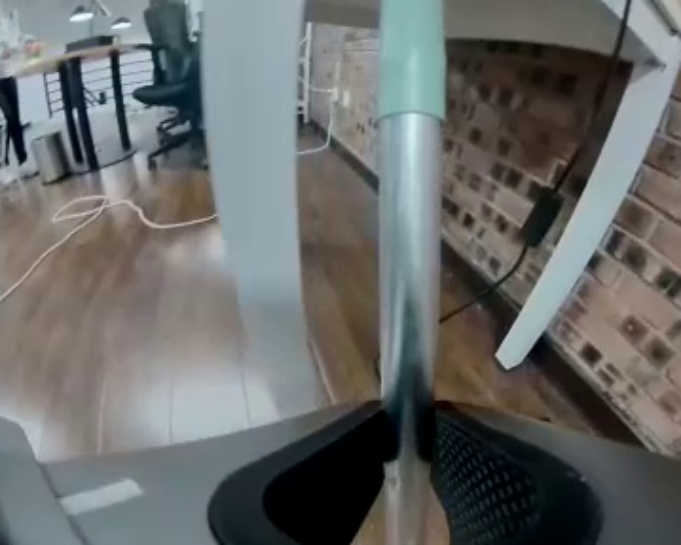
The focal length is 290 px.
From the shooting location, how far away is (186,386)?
57.7cm

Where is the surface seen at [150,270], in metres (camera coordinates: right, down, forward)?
(-0.606, -0.003, 0.862)

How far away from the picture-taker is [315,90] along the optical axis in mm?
2154

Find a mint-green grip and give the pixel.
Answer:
[408,71]

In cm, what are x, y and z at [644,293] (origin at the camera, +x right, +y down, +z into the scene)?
(53.4, 4.4, 32.8)

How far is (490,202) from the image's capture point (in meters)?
0.678

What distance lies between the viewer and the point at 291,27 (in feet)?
0.392

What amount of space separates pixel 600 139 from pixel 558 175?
0.120 metres

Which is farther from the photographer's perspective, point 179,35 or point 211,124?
point 179,35

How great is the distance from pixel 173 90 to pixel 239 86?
1620 mm

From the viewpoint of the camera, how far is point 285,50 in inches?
5.00

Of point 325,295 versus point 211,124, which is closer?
point 211,124

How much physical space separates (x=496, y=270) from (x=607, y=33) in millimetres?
606

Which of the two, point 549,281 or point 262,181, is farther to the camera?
point 549,281

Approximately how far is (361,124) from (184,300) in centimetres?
117.0

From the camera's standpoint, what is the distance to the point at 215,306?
756mm

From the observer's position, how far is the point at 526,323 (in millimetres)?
517

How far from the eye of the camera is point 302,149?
1.857 metres
